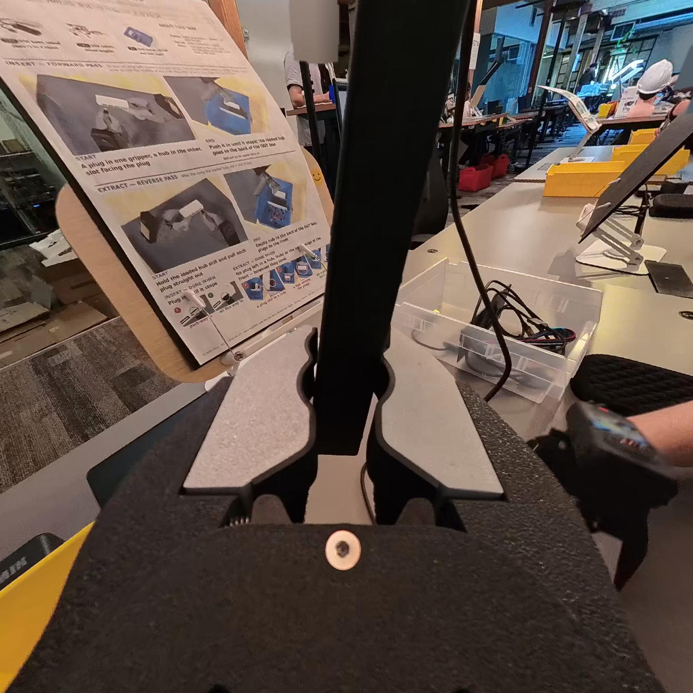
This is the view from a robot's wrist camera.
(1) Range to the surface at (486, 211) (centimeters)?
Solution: 131.6 centimeters
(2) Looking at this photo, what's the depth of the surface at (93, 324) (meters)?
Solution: 2.268 meters
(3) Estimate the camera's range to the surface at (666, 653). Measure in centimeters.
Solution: 23.4 centimeters
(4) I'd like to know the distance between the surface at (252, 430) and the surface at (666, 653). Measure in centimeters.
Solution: 39.4 centimeters
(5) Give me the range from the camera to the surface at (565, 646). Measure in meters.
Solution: 0.040 meters
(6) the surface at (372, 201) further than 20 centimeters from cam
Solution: nope
